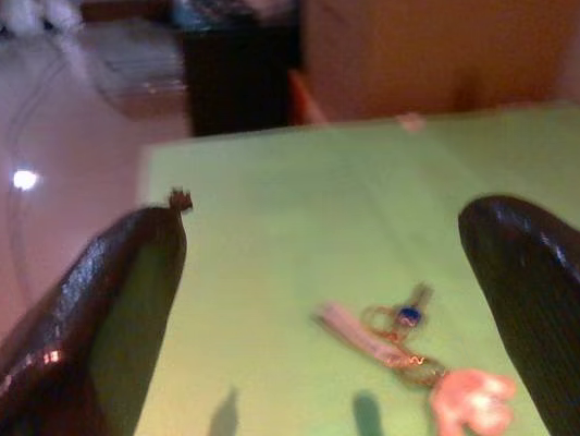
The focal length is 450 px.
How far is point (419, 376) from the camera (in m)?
0.285
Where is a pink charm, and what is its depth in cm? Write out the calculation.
Position in the image: (469, 397)
Edges: (430, 402), (503, 402)
Size in the image = 503 - 430 = 73 px
Actual size ≈ 4.0 cm
Distance from the camera = focal length · actual size / size in the image = 450 · 4.0 / 73 = 24.7 cm
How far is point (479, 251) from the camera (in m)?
0.094
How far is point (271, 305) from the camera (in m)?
0.340
